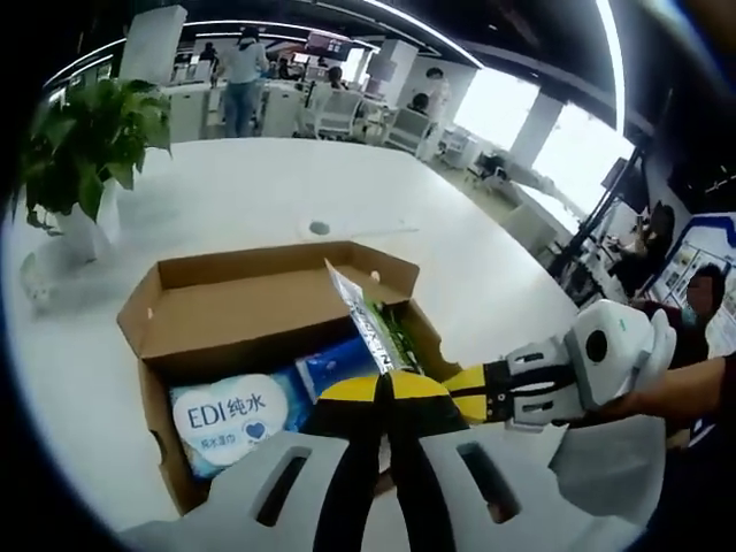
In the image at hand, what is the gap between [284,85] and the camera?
7.969 ft

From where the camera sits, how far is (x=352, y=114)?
2.540m

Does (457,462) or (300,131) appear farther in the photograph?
(300,131)

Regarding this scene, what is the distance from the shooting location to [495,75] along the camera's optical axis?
144.29 inches

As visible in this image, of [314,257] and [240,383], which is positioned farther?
[314,257]

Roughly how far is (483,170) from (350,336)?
4.647 m

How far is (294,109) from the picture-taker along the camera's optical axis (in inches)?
94.72

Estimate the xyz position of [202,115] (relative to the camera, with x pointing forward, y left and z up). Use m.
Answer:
(1.835, 1.999, 1.728)

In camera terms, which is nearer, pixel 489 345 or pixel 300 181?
pixel 489 345

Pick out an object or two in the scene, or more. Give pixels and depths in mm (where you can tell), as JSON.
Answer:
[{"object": "potted plant", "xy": [81, 144]}, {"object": "white round table", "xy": [230, 184], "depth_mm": 474}, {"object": "open shoe box", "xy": [246, 305], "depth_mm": 240}, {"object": "blue wipes pack", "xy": [230, 419], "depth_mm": 143}]

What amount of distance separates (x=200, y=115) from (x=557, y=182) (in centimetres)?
559.4

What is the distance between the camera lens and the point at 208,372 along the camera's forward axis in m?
0.170

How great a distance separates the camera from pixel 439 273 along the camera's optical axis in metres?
0.486

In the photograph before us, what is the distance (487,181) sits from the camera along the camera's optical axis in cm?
404.2

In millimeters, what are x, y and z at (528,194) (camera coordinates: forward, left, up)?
(1852, -1372, 656)

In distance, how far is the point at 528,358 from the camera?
16.2 cm

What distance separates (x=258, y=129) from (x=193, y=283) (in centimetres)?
295.6

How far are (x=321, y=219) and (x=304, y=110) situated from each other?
9.013 ft
